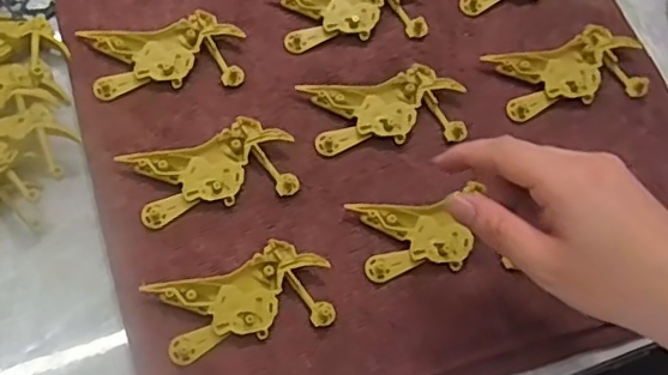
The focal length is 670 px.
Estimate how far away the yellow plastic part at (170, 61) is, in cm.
44.9
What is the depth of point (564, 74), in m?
0.452
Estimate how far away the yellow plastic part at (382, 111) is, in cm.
44.2
